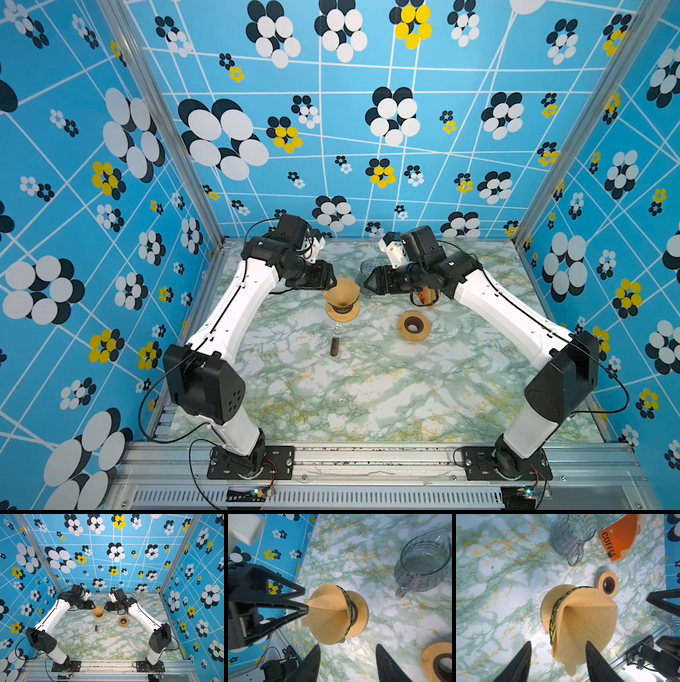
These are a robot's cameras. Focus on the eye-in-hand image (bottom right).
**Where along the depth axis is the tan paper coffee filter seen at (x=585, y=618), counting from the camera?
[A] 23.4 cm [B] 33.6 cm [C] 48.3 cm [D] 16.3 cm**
[D] 16.3 cm

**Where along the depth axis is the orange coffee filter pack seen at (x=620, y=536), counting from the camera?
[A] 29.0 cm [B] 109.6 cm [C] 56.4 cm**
[A] 29.0 cm

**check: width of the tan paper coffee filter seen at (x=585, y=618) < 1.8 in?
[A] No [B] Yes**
[A] No

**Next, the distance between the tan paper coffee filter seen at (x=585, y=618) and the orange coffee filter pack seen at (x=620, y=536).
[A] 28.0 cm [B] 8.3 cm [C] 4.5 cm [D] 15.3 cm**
[A] 28.0 cm

